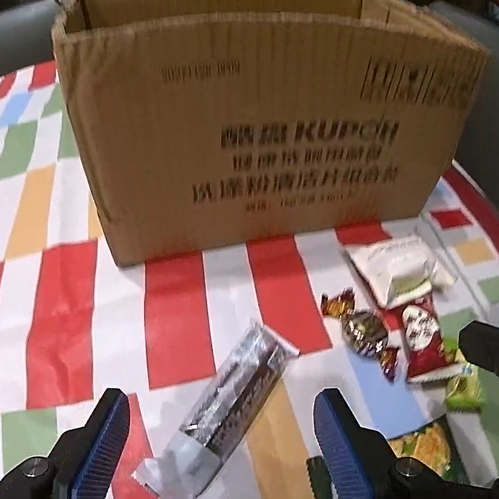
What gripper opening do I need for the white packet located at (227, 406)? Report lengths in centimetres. 2.8 centimetres
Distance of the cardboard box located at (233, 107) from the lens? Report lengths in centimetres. 15.0 centimetres
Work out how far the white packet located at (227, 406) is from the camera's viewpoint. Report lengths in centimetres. 17.0 centimetres
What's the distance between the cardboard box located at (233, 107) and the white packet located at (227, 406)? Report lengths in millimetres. 138 millimetres
